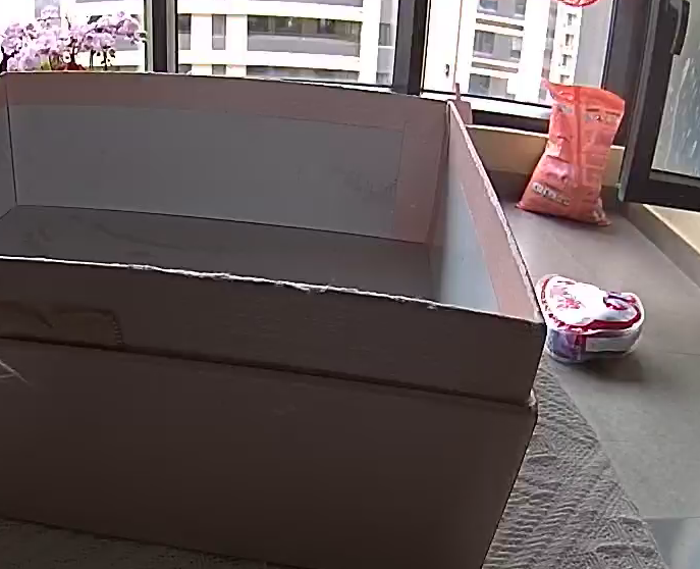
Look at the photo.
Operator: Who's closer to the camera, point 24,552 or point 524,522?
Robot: point 24,552
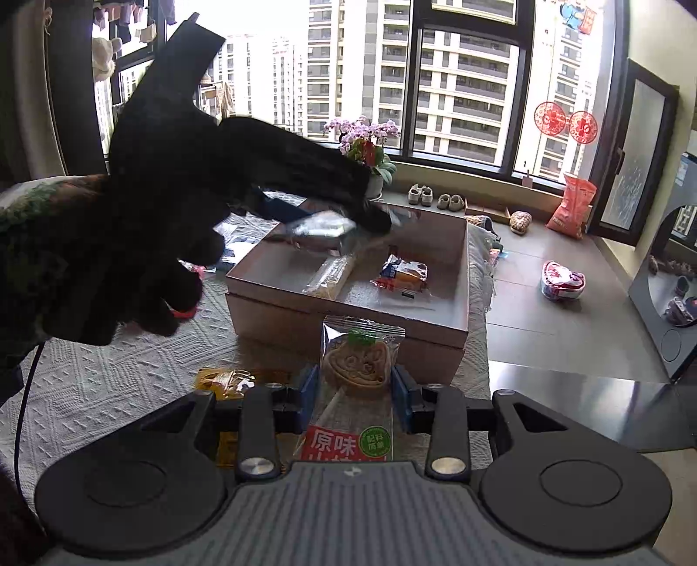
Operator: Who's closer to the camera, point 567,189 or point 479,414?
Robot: point 479,414
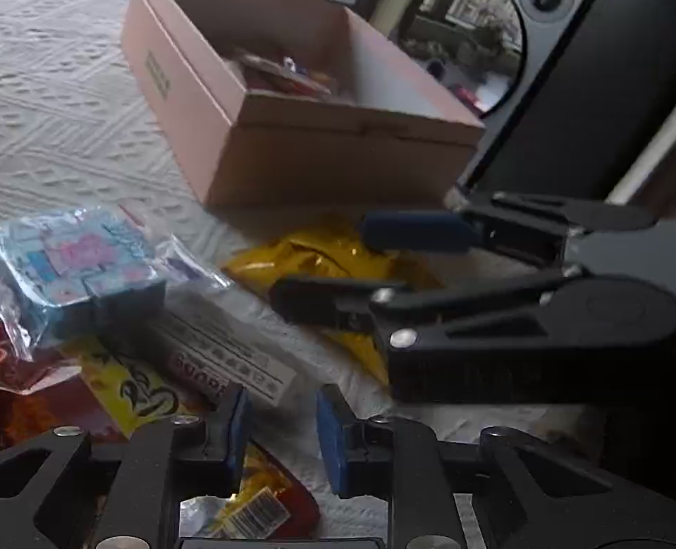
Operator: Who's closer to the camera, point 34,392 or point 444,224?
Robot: point 34,392
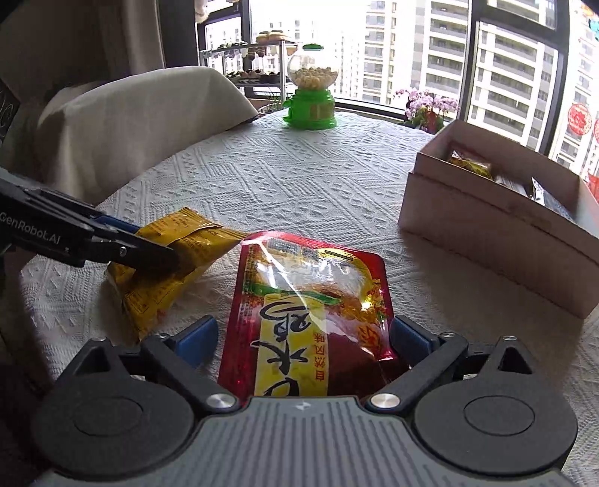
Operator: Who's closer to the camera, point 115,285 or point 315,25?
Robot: point 115,285
